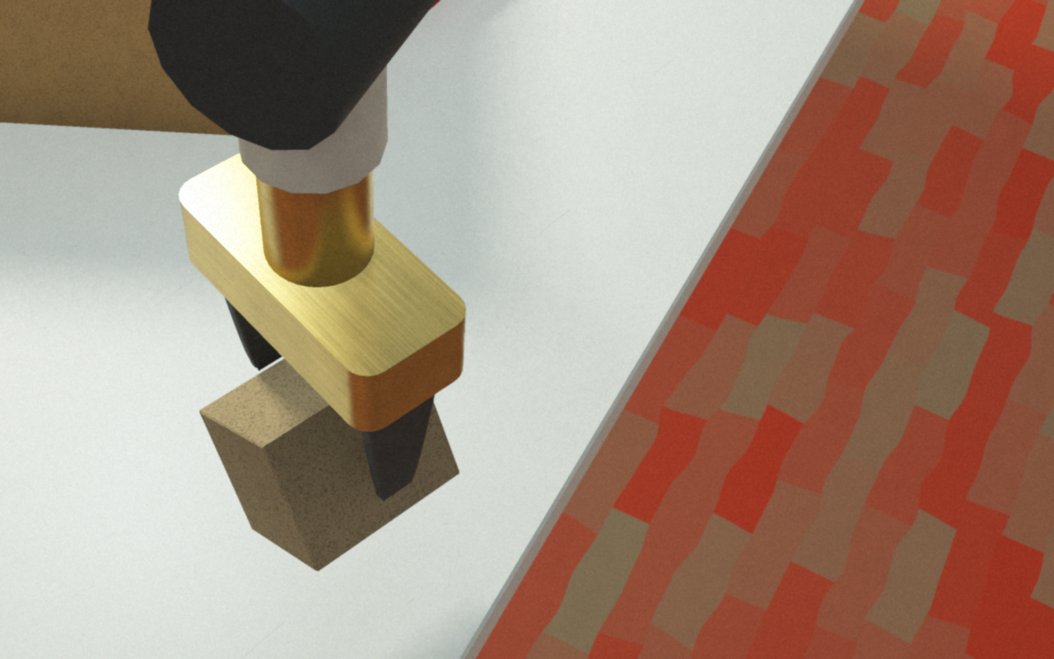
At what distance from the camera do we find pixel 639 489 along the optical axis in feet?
6.394

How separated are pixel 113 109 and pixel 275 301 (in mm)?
433

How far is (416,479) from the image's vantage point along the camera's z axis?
0.767 m

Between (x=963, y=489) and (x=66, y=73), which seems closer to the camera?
(x=66, y=73)

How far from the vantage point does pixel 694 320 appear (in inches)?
83.67

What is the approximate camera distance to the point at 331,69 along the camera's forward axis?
0.521 m

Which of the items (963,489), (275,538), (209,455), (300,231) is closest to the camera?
(300,231)

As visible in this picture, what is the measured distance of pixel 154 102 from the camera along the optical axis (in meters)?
1.024

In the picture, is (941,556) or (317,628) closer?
(317,628)

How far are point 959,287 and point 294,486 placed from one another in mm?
1640

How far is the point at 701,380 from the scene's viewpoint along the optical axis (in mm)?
2063

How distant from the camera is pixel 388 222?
1011mm

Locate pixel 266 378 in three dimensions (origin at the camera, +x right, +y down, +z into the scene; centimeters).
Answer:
(-12.5, 2.3, 76.8)

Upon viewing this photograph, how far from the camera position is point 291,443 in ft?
2.361

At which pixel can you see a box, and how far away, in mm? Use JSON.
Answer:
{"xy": [310, 466], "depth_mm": 728}

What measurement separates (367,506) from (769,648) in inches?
45.85

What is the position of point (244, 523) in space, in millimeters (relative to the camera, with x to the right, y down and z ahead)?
(-152, 104, 864)

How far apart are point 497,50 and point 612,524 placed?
90.9 cm
